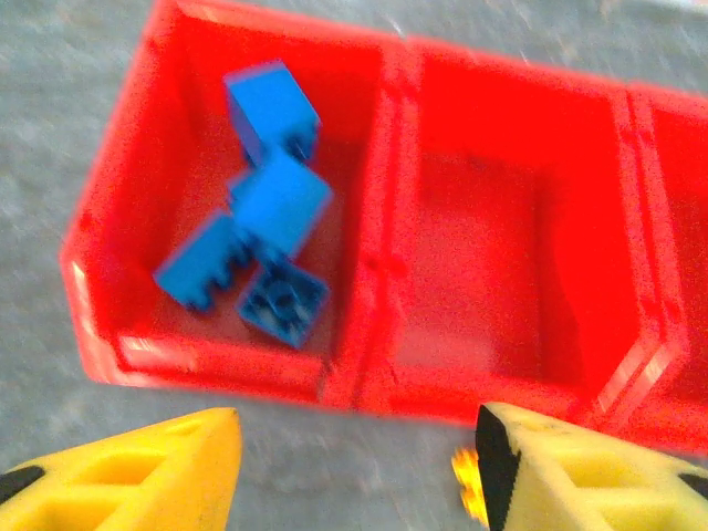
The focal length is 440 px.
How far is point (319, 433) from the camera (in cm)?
22.6
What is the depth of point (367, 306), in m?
0.173
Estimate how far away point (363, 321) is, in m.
0.176
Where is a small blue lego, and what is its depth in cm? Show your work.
Position in the image: (281, 303)
Endpoints: (251, 282), (315, 319)
Size in the image = √((315 - 251)² + (319 - 282)²) = 74 px
Physical size ≈ 3.5 cm
Distance from the camera = focal length · physical size / size in the image = 440 · 3.5 / 74 = 20.8 cm
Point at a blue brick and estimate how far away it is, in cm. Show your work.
Position in the image: (200, 264)
Endpoints: (174, 298), (234, 234)
Size in the image = √((234 - 174)² + (298 - 234)²) = 88 px
Physical size ≈ 4.2 cm
Distance from the camera = focal length · physical size / size in the image = 440 · 4.2 / 88 = 21.0 cm
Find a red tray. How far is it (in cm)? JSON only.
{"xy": [485, 251], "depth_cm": 27.1}
